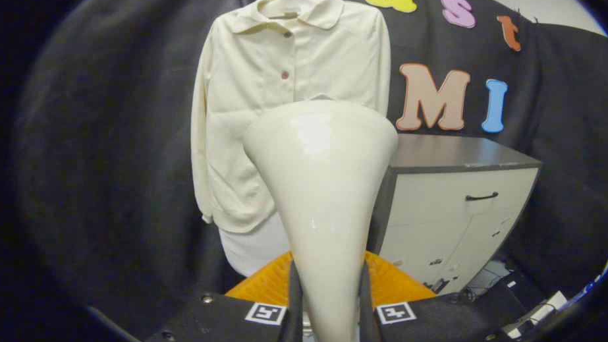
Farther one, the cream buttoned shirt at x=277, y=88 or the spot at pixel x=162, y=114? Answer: spot at pixel x=162, y=114
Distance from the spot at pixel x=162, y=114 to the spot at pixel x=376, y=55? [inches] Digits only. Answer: 24.1
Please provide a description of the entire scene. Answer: A glossy off-white object that flares towards the top stands in the centre foreground, between two dark gripper fingers with black-and-white square markers beside them. Behind it, a cream collared garment hangs in front of dark fabric, and something orange-yellow is visible below. On the right stands a white cabinet with a dark top, with colourful letters on the fabric above it and some cables and other items near the floor.
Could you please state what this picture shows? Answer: The picture shows a smooth, cream-coloured, funnel-shaped object between the fingers of a gripper, with a light buttoned garment hanging against a dark backdrop behind it.
